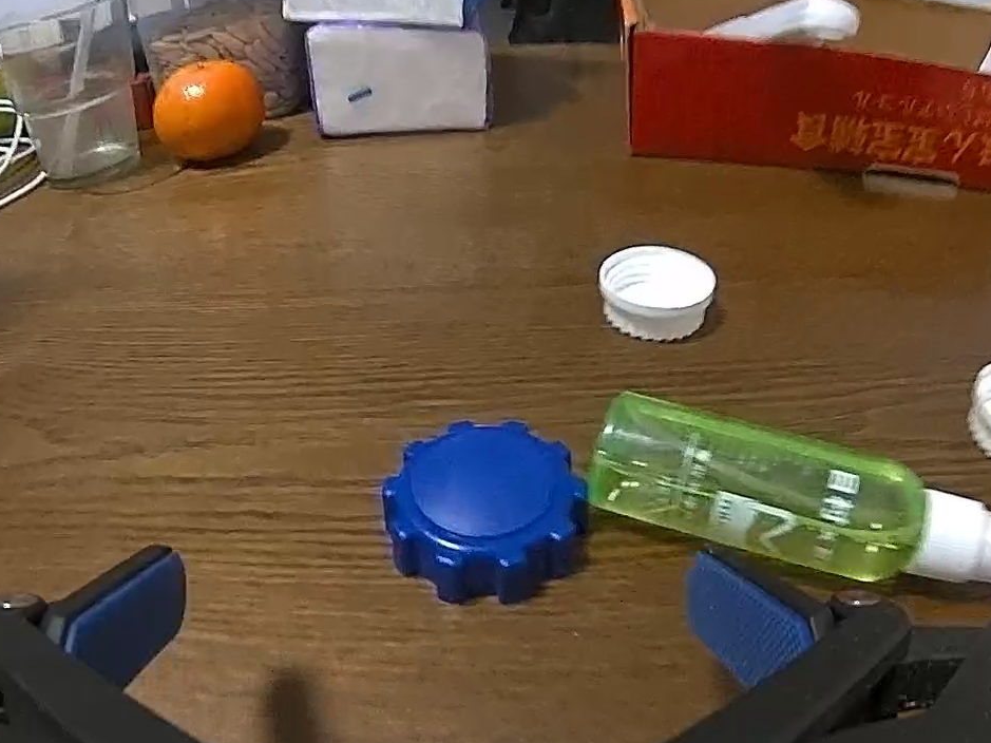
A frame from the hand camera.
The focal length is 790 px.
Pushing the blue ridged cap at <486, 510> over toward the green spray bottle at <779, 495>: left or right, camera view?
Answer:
Right
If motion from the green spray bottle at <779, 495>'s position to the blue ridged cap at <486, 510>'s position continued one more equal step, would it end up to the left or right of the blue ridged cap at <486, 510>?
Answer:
Left
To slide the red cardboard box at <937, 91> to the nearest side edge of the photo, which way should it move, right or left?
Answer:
Right
